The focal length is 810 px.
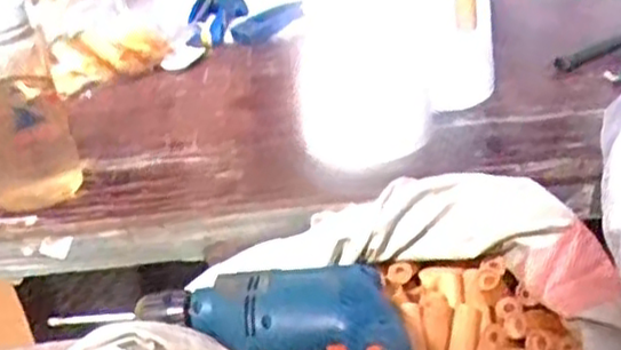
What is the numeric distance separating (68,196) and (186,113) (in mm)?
208

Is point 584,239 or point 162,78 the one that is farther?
point 162,78

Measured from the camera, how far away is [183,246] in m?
0.770

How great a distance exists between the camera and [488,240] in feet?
2.331

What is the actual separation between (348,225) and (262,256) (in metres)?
0.085

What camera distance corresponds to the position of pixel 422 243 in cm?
75.0

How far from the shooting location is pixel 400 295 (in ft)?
2.289

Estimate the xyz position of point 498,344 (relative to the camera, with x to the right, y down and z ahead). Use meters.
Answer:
(0.151, 0.136, 0.658)

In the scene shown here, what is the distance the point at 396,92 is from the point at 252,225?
0.380m

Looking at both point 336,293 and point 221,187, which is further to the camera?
point 221,187

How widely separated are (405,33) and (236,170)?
30.8 cm

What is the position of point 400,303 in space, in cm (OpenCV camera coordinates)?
(7.5, 10.7, 67.9)

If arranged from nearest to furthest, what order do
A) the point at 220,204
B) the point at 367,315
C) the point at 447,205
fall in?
1. the point at 367,315
2. the point at 447,205
3. the point at 220,204

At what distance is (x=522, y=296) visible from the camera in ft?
2.236

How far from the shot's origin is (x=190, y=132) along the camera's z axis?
3.090 feet

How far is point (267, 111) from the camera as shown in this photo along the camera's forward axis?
0.996 m

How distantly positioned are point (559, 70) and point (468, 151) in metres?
0.267

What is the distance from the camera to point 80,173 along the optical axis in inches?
31.94

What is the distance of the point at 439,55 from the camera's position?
0.931m

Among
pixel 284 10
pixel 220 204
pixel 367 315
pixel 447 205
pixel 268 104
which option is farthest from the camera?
pixel 284 10

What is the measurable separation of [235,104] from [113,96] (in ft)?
0.558

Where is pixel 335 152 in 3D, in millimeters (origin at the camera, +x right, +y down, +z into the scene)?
(40, -35, 1283)

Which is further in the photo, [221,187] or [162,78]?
[162,78]
